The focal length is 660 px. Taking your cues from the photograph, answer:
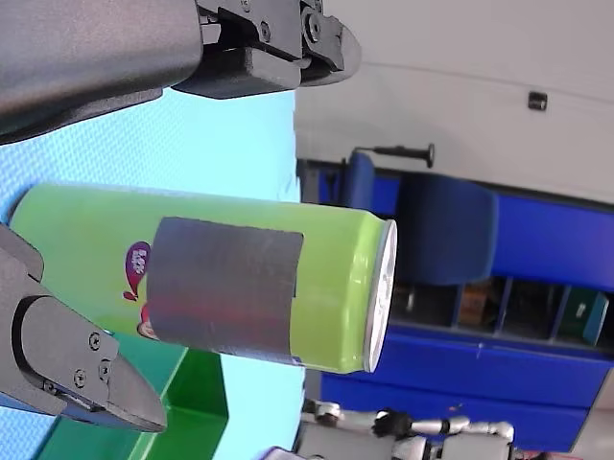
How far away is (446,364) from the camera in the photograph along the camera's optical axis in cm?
295.0

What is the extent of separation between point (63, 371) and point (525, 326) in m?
3.13

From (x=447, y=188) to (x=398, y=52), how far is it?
58.0 cm

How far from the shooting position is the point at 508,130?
2.28m

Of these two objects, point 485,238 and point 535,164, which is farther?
point 535,164

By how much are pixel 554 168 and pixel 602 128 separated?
291 mm

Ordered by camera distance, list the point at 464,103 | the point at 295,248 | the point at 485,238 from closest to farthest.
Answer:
the point at 295,248, the point at 485,238, the point at 464,103

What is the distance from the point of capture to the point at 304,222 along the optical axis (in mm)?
208

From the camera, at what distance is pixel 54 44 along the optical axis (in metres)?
0.06

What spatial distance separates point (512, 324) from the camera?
2.94 metres

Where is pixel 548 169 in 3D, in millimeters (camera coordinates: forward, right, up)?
(2340, 1153, 379)

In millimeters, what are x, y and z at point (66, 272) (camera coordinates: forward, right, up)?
(222, -69, -3)

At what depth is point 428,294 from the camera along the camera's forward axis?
3.00 m

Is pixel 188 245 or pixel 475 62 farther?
pixel 475 62

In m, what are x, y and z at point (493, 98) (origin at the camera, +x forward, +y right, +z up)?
(2.213, 0.870, 0.620)

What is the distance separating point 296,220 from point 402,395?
3082 millimetres

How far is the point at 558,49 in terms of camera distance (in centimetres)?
196.1

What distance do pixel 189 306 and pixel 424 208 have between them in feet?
6.25

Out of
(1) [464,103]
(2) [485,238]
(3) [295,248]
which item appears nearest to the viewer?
(3) [295,248]

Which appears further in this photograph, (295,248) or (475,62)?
(475,62)

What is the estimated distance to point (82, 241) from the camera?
0.22 metres

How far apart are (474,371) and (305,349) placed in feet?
9.65

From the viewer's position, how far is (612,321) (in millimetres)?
2801
